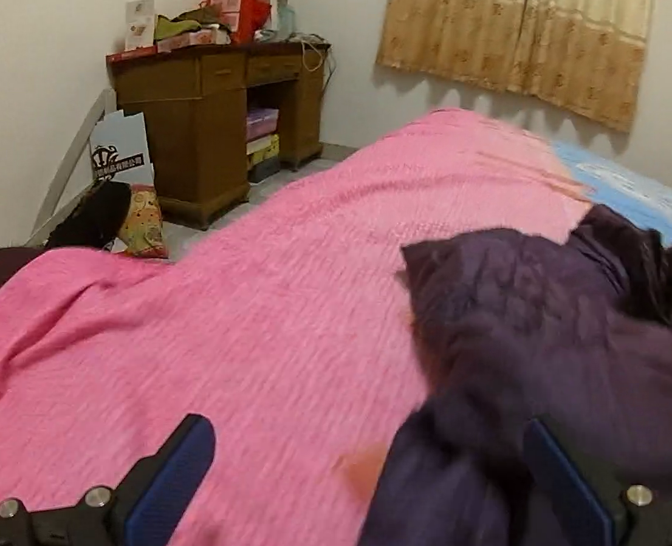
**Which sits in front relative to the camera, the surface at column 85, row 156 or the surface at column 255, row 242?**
The surface at column 255, row 242

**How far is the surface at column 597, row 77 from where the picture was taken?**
Around 1.35 m

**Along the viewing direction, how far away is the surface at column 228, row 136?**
Around 1.39 m

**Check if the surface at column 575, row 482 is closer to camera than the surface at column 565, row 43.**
Yep

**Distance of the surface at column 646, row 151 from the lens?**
Around 1.42 m

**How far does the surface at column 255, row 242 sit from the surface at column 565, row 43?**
Around 1.95 m

